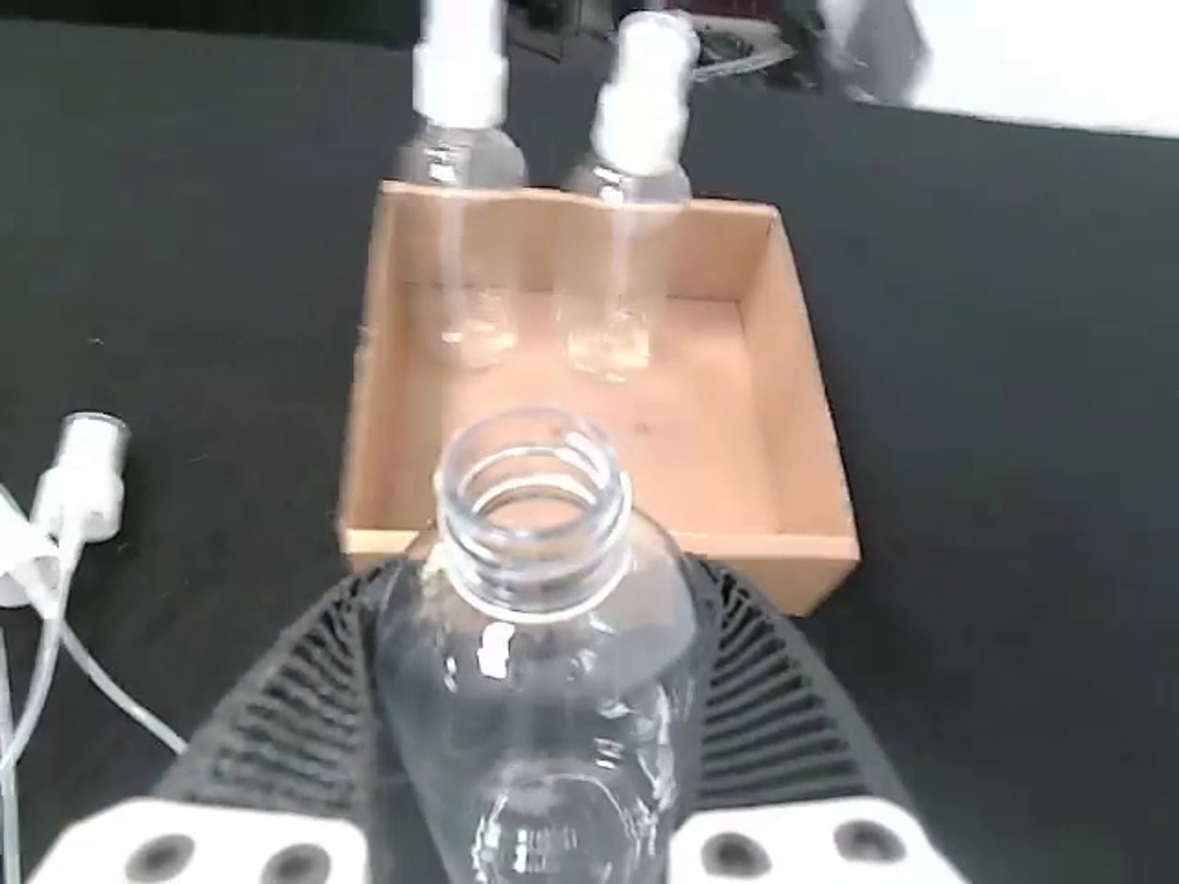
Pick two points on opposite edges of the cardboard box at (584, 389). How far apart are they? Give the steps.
Actual size ≈ 15.3 cm
Edge pixels: (356, 366), (827, 414)
Size in pixels = √((827 - 356)² + (414 - 366)²) = 473 px
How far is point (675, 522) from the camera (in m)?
0.301
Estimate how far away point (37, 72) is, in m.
0.381
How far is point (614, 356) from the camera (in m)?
0.334
